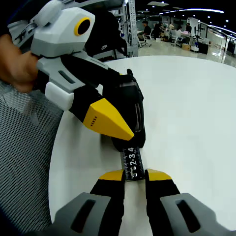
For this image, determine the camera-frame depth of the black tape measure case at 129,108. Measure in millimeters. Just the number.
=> 111
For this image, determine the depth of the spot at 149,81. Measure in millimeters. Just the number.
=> 260
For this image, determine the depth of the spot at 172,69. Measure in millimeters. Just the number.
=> 298
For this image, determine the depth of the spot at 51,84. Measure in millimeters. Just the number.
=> 86
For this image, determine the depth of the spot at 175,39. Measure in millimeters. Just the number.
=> 3069
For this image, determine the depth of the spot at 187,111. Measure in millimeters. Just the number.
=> 172
